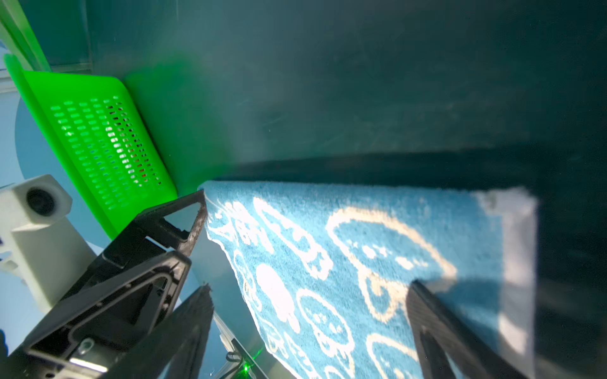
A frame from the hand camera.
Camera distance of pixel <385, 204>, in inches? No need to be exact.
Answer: Roughly 3 inches from the viewpoint.
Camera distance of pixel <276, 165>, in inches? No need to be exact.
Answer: Roughly 5 inches from the viewpoint.
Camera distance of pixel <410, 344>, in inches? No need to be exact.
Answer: Roughly 4 inches from the viewpoint.
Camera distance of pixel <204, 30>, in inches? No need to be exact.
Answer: Roughly 5 inches from the viewpoint.
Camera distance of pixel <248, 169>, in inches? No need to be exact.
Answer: Roughly 6 inches from the viewpoint.
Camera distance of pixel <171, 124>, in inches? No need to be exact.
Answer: Roughly 9 inches from the viewpoint.
